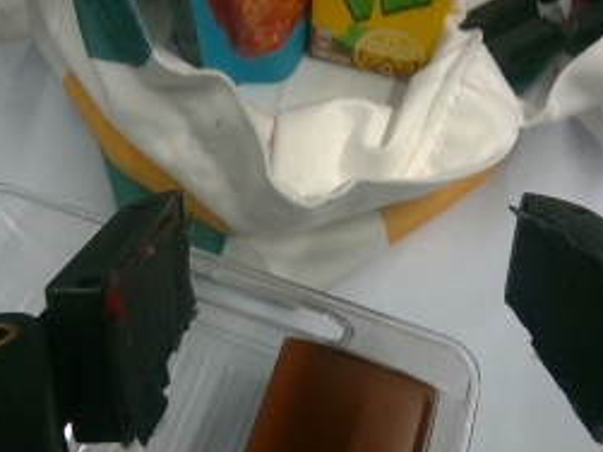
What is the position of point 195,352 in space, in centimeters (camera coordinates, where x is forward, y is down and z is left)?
(21.5, 5.1, 4.3)

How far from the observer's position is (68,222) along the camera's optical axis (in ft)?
0.776

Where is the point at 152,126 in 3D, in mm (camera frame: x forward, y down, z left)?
(175, -34, 50)

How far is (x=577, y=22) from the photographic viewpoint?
0.235 m

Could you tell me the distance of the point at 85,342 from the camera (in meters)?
0.070

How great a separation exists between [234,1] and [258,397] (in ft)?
0.534

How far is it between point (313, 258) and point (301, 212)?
6.0 cm

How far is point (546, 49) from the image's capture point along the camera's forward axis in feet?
0.796

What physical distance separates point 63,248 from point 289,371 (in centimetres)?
13.3

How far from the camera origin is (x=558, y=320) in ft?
0.283

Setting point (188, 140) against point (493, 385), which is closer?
point (188, 140)

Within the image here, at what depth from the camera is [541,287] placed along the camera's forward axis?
91mm

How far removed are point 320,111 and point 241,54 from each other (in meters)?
0.069

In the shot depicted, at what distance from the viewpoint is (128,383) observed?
0.073 meters

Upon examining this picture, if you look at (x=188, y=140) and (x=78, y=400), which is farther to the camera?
(x=188, y=140)

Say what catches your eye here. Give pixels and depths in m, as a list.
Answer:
- white tote bag (323,150): 0.196 m
- brown packet (339,429): 0.145 m

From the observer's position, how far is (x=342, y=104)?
0.206 metres

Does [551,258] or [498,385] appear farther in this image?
[498,385]
